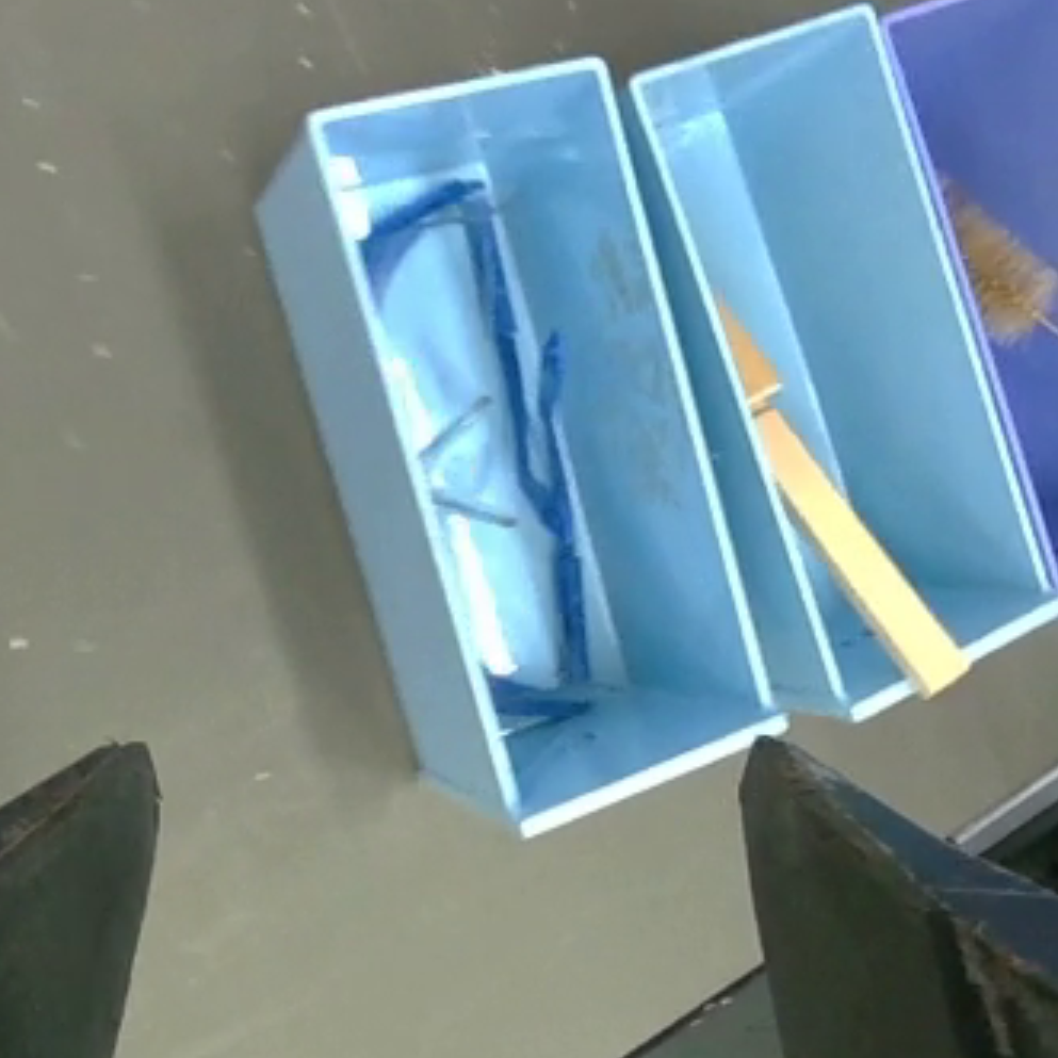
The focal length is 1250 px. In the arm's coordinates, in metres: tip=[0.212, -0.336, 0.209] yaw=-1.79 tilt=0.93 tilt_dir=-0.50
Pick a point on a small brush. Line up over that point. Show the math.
Small brush: pixel (1011, 279)
Going straight down, the gripper lands at: (193, 693)
Error right in the image ≈ 0.228 m
Error up in the image ≈ 0.118 m
Image right, in the arm's axes = (cos(yaw), sin(yaw)) = (cos(-1.79), sin(-1.79)) = (-0.217, -0.976)
Image up, in the arm's axes = (-sin(yaw), cos(yaw)) = (0.976, -0.217)
Move = error right × image right + error up × image up = 0.228 × (-0.217, -0.976) + 0.118 × (0.976, -0.217) = (0.066, -0.248) m
Goal = tip + move = (0.212, -0.336) + (0.066, -0.248) = (0.278, -0.584) m
Distance to move = √(0.066² + (-0.248)²) = 0.257 m
Lined up before moving (within 0.02 m)? 0.257 ≥ 0.02, so no
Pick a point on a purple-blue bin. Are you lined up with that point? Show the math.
Purple-blue bin: pixel (1005, 62)
Going straight down, the gripper lands at: (193, 693)
Error right in the image ≈ 0.225 m
Error up in the image ≈ 0.180 m
Image right, in the arm's axes = (cos(yaw), sin(yaw)) = (cos(-1.79), sin(-1.79)) = (-0.217, -0.976)
Image up, in the arm's axes = (-sin(yaw), cos(yaw)) = (0.976, -0.217)
Move = error right × image right + error up × image up = 0.225 × (-0.217, -0.976) + 0.180 × (0.976, -0.217) = (0.127, -0.259) m
Goal = tip + move = (0.212, -0.336) + (0.127, -0.259) = (0.339, -0.595) m
Distance to move = √(0.127² + (-0.259)²) = 0.288 m
Lined up (within 0.02 m)? 0.288 ≥ 0.02, so no
